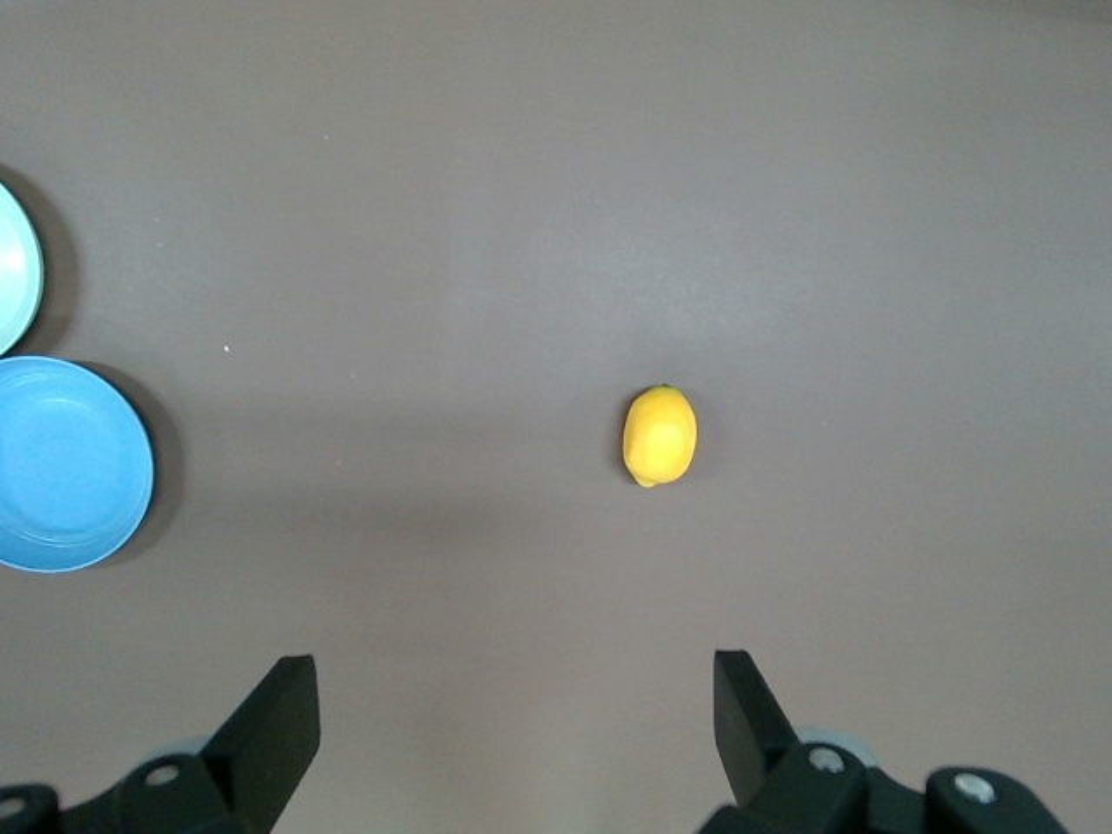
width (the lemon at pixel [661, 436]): 6.5 cm.
